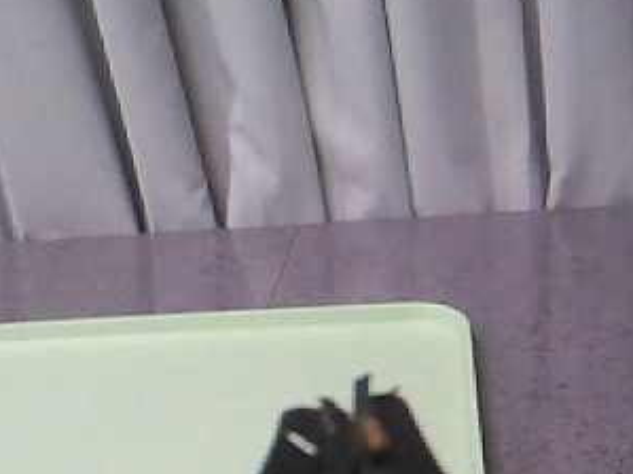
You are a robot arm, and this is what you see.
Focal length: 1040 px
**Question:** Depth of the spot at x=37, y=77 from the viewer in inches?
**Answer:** ~31.6 inches

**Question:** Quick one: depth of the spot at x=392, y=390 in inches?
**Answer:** ~21.5 inches

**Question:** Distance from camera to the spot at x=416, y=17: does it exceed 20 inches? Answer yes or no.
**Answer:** yes

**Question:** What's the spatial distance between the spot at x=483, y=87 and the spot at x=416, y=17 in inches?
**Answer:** ~3.0 inches

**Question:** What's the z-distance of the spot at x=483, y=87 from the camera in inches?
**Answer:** ~30.8 inches

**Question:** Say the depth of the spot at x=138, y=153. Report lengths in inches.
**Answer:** ~32.3 inches

